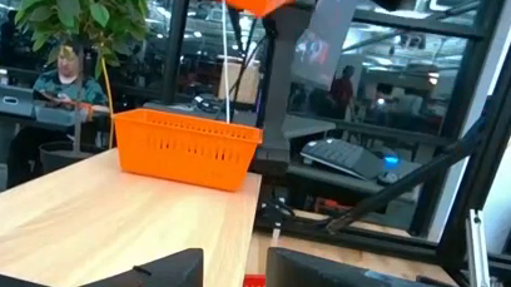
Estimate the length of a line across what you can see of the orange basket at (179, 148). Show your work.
Physical size ~ 14.3 cm
Edge pixels: (117, 136), (251, 160)
Size in the image = sqrt((251 - 117)**2 + (160 - 136)**2) = 136 px
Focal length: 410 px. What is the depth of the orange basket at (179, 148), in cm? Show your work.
Distance = focal length * physical size / size in the image = 410 * 14.3 / 136 = 43.1 cm
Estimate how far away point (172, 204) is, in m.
0.351
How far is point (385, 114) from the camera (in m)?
2.809
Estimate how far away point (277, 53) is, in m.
0.657
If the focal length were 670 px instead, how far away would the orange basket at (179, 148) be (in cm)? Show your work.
Distance = focal length * physical size / size in the image = 670 * 14.3 / 136 = 70.4 cm
